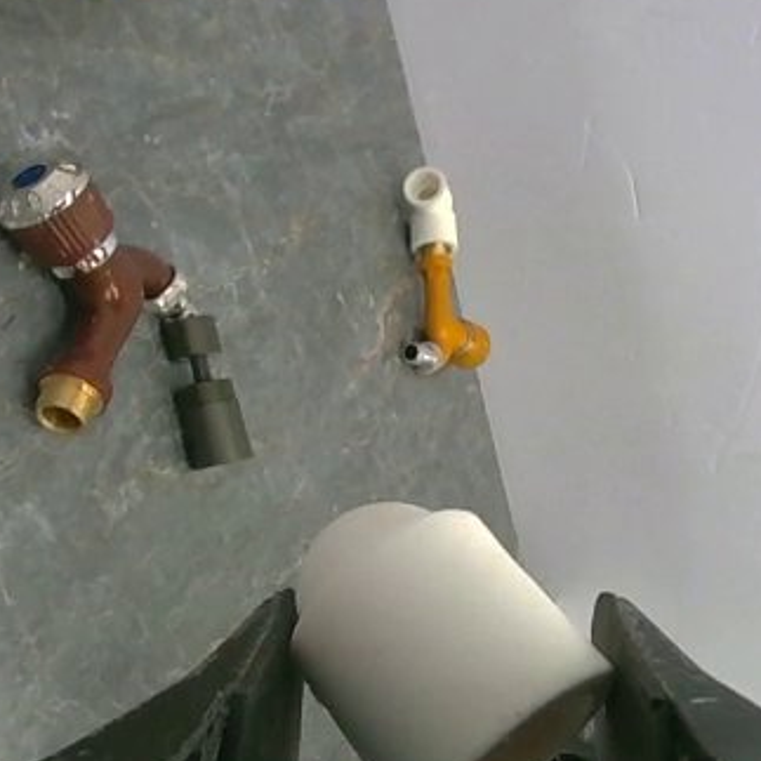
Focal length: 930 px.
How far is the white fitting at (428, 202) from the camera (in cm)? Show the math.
Real size ≈ 5.9 cm
Opposite edges: (424, 167), (434, 242)
Size in the image = √((434 - 424)² + (242 - 167)²) = 76 px
Distance = focal length · real size / size in the image = 930 · 5.9 / 76 = 72.2 cm
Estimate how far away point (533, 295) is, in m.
0.84
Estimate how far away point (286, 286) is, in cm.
55.4
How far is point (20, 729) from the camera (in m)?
0.33
